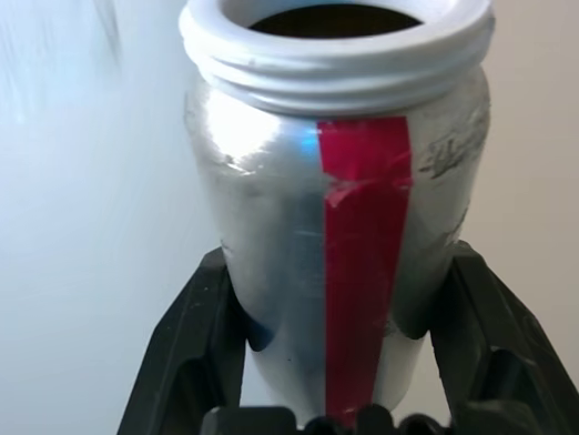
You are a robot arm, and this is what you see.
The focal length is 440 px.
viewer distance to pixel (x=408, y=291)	7.9 centimetres.
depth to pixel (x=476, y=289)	8.4 centimetres.
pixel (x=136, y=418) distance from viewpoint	6.6 centimetres.
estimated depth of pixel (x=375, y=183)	6.0 centimetres.
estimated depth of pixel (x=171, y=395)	7.0 centimetres.
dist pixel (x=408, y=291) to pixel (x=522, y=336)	2.1 centimetres.
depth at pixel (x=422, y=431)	6.1 centimetres.
